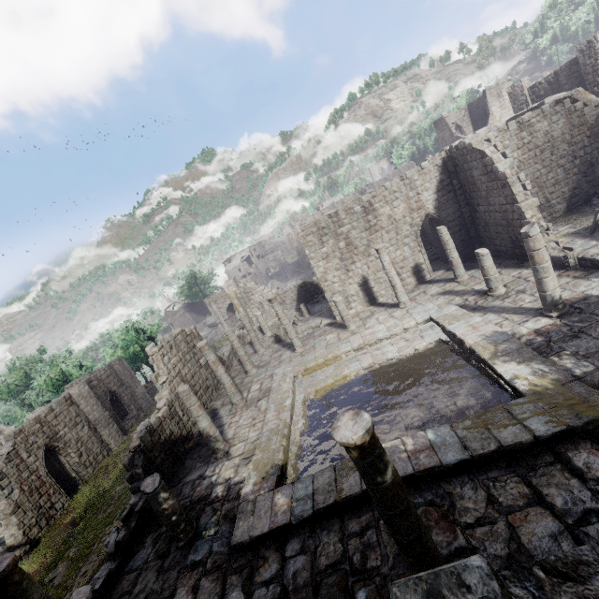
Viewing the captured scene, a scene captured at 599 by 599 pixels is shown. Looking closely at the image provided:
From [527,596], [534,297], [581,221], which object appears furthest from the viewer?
[581,221]

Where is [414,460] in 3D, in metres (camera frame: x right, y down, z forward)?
(2.85, 4.00, 7.46)

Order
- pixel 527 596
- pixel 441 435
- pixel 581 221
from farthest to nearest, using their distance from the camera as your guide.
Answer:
pixel 581 221
pixel 441 435
pixel 527 596

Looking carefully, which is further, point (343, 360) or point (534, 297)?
point (343, 360)

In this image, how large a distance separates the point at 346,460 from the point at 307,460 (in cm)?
233

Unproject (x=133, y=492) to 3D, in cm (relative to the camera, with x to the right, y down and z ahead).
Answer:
(-643, 748, 1159)

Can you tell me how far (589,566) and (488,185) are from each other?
1801cm

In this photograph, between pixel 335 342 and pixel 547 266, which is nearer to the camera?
pixel 547 266

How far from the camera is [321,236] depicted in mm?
19766

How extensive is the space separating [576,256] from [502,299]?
3.29 m

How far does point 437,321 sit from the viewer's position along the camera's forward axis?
13570mm

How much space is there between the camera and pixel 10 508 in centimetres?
1678

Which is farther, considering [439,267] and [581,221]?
[439,267]

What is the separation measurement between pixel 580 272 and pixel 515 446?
973cm

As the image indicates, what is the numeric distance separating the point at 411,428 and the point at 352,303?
12.2 metres

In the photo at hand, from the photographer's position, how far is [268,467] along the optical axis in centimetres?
996

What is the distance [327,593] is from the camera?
6.11 metres

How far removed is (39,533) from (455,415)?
23857 millimetres

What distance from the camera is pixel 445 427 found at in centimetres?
799

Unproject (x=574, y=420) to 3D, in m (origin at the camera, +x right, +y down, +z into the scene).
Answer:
(6.04, 2.67, 6.59)

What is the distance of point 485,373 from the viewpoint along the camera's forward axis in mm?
9977

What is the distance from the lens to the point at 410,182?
61.8ft

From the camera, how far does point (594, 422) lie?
21.2ft
